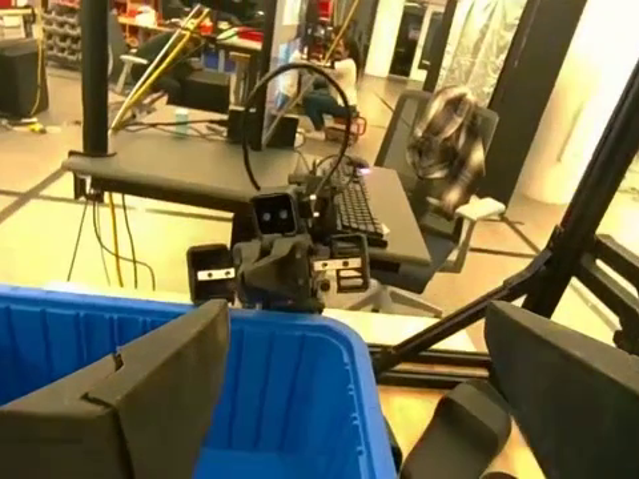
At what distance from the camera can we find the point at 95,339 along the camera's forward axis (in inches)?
17.41

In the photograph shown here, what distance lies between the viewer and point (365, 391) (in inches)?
15.39

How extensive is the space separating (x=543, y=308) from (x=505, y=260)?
2691 millimetres

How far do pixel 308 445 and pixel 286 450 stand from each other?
0.114 ft

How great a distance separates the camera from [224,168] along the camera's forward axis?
99.2 centimetres

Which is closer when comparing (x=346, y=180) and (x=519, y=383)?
(x=519, y=383)

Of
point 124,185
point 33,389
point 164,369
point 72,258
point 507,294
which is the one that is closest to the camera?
point 164,369

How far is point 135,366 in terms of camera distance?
69 mm

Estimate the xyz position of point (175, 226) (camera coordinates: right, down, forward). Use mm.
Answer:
(-950, -83, 2841)

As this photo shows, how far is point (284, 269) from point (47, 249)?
253.8 centimetres

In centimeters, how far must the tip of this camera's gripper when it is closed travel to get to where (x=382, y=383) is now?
60.8

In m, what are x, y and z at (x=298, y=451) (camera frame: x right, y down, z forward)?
(-0.025, 0.257, 0.519)

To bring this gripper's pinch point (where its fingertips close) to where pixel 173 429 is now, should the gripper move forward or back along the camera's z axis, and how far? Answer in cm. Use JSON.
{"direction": "back", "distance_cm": 3.5}

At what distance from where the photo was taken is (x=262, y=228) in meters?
0.46

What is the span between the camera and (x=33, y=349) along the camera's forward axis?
1.444 feet

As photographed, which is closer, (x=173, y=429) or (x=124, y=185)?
(x=173, y=429)

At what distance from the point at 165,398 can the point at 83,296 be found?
0.43 metres

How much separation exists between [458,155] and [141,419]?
195.6 centimetres

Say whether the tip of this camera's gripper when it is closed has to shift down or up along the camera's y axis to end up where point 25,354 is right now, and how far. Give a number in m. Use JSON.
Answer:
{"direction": "down", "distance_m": 0.099}

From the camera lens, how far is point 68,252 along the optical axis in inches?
96.82

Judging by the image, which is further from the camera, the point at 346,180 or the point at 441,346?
the point at 346,180

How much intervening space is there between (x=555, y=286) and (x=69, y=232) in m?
2.76

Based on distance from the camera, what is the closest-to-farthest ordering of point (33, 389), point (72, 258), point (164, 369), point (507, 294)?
point (164, 369), point (33, 389), point (507, 294), point (72, 258)

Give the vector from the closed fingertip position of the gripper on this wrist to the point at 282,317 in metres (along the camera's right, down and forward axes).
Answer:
(-0.049, 0.062, 0.343)

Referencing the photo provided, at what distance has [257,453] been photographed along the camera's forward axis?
0.52m

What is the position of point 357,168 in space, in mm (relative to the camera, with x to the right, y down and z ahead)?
(120, -224, 1364)

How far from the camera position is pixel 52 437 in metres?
0.04
